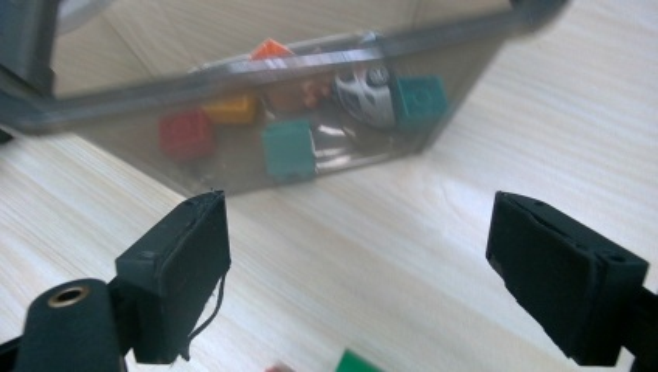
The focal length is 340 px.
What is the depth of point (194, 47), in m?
0.298
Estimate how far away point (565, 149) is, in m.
0.244
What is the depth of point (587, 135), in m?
0.248
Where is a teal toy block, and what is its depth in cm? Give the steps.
Pixel: (286, 137)
Edges: (265, 153), (312, 147)
Size in the image = √((312 - 265)² + (153 - 147)²) = 47 px
Physical size ≈ 2.6 cm
Distance = focal length · physical size / size in the image = 340 · 2.6 / 47 = 18.8 cm
